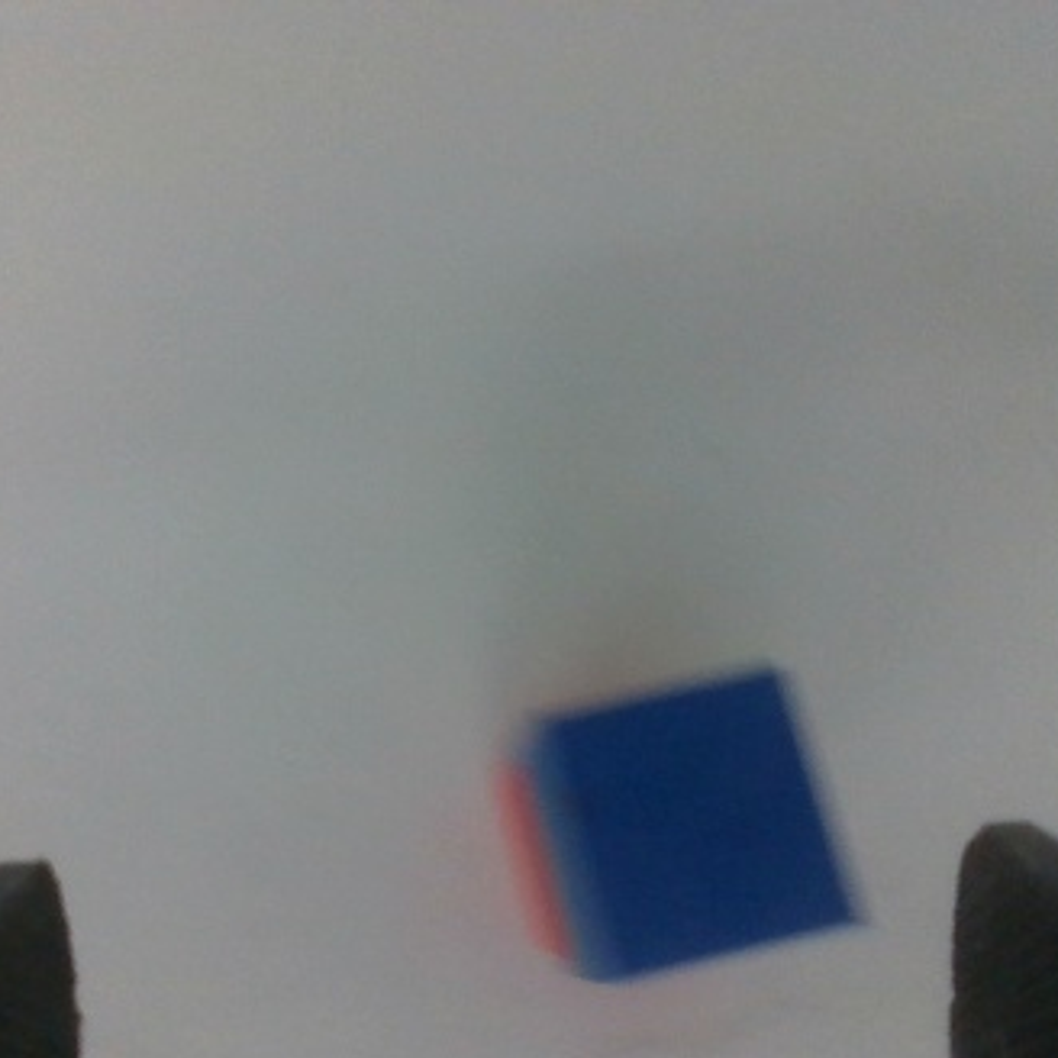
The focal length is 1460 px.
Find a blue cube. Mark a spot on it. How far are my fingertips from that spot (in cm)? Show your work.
Where the fingertips would meet: pixel (534, 960), depth ≈ 11.9 cm
Blue cube: pixel (685, 837), depth ≈ 26.4 cm
Forward = object depth − fingertip depth = 26.4 − 11.9 = 14.5 cm
Right of the fingertips ≈ 3.2 cm
Down from the fingertips ≈ 1.6 cm
Distance = √(forward² + right² + down²) = √(14.5² + 3.2² + 1.6²) = 14.9 cm
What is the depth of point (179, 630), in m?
0.41
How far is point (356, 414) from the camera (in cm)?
43.0
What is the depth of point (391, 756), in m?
0.41
